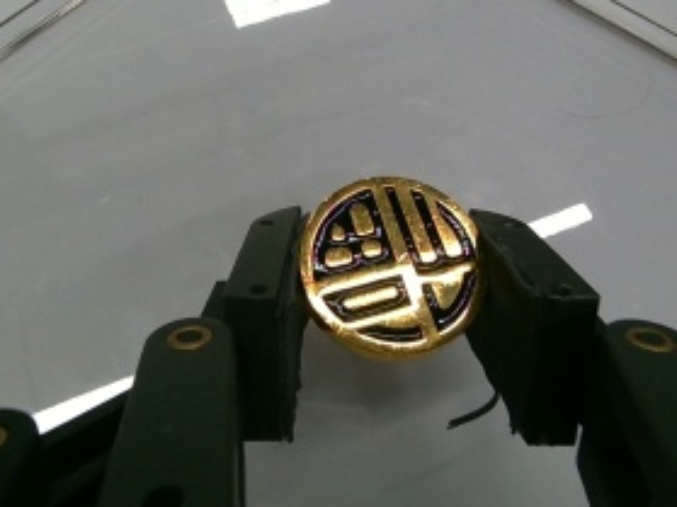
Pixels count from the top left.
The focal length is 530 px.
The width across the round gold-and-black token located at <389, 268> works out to 0.028 meters.
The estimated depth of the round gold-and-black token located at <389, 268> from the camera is 0.078 meters.
